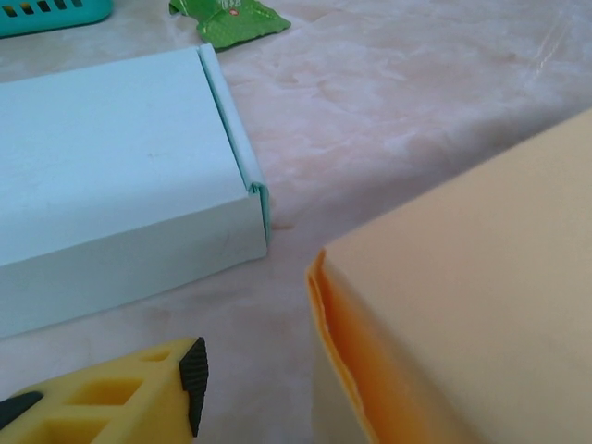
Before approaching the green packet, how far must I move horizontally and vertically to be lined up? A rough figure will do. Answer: About 46 millimetres left and 88 millimetres up.
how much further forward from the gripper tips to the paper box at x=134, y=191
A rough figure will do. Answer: About 50 millimetres.
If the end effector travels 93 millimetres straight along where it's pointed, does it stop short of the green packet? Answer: Yes.
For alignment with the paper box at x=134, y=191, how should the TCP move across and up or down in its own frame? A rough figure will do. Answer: The offset is 56 millimetres left and 26 millimetres up.
